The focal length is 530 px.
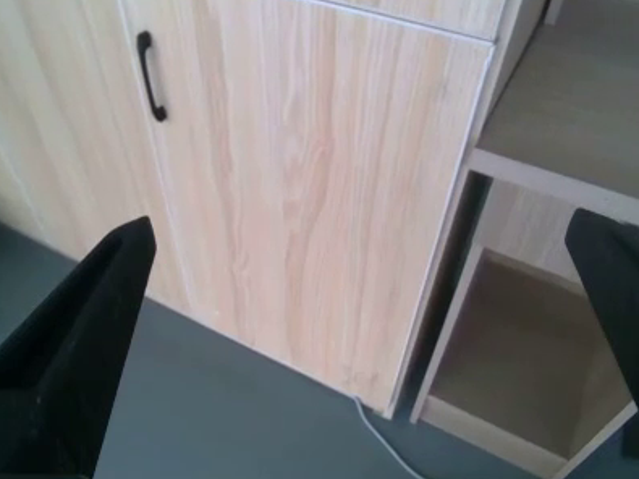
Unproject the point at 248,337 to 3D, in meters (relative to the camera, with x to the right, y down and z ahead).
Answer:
(-0.146, 0.202, 1.076)

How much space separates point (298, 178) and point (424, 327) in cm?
32.6

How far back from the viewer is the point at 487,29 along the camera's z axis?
480mm

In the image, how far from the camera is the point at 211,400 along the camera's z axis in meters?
1.102

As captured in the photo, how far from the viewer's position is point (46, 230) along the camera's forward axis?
1.220m

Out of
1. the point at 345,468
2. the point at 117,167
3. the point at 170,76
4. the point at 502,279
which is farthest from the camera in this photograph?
the point at 502,279

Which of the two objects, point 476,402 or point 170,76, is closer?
point 170,76

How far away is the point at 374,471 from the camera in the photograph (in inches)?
40.05

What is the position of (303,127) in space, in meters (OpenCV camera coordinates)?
(-0.020, -0.134, 0.644)

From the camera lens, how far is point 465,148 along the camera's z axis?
0.567 meters

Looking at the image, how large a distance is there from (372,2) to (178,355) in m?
0.894

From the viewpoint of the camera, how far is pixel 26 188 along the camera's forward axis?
112.0cm

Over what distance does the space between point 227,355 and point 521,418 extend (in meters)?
0.612

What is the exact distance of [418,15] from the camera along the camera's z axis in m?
0.498

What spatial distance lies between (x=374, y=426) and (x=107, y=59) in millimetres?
823

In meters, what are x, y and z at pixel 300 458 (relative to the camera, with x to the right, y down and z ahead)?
(-0.038, 0.433, 1.030)

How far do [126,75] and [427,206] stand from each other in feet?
1.453

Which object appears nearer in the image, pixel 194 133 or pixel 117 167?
pixel 194 133

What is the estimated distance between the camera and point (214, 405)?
1096 millimetres

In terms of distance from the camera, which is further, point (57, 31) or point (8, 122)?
point (8, 122)

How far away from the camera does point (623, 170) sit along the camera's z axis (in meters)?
0.542

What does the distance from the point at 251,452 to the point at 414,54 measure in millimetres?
824

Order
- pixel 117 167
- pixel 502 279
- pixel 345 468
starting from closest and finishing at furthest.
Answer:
1. pixel 117 167
2. pixel 345 468
3. pixel 502 279
